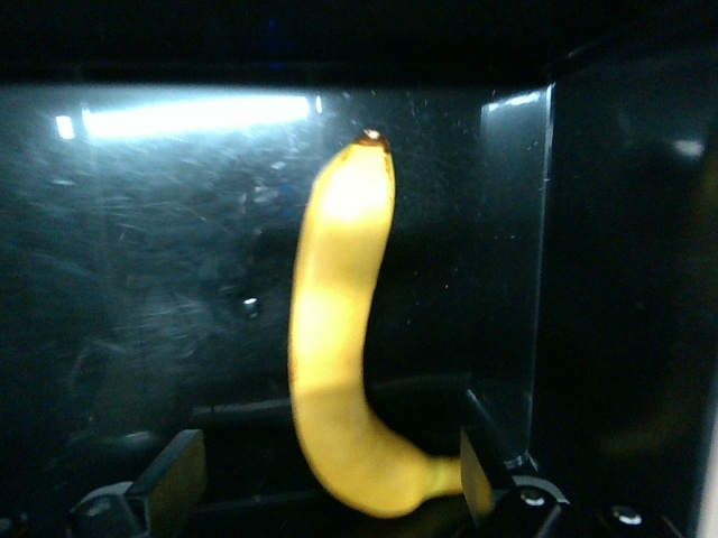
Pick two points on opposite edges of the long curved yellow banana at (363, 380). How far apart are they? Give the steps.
Real span ~ 17.0 cm
Endpoints: (317, 177), (394, 517)
Span in the image = sqrt((394 - 317)**2 + (517 - 177)**2) = 349 px
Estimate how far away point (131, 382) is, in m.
0.209
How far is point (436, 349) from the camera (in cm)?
23.0
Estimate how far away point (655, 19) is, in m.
0.156
